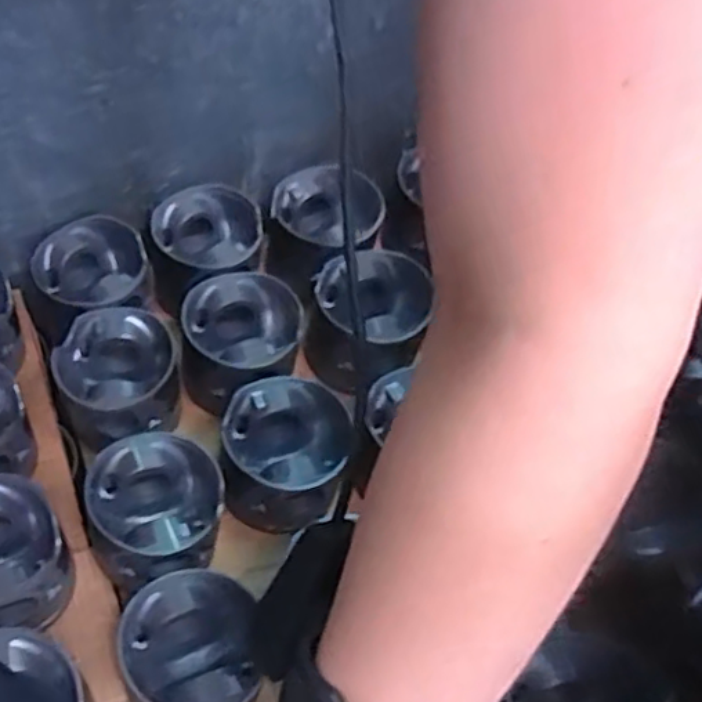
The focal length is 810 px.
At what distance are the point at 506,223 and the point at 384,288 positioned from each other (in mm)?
466

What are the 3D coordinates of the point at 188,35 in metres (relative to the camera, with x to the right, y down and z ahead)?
(-0.117, -0.214, 0.564)

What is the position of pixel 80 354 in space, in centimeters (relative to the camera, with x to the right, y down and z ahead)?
(-20.4, 0.3, 57.8)

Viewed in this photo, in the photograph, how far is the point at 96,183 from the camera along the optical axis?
62.1cm

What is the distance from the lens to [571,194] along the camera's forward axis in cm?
18.6

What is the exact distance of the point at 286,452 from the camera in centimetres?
57.2

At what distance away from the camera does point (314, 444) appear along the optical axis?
1.911 ft

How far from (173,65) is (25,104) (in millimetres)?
107

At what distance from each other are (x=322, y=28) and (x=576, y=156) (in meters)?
0.477

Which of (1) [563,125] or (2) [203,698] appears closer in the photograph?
(1) [563,125]

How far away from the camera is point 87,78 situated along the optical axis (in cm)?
54.7

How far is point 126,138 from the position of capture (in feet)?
1.965

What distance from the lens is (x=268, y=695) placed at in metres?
0.493

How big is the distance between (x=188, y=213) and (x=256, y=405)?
19.3 cm

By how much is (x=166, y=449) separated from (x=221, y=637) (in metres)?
0.129

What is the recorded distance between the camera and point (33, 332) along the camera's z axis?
632mm

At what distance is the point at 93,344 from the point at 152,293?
9.9cm

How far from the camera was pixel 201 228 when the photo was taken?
668mm

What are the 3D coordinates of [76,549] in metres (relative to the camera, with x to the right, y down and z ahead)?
(-0.193, 0.139, 0.528)
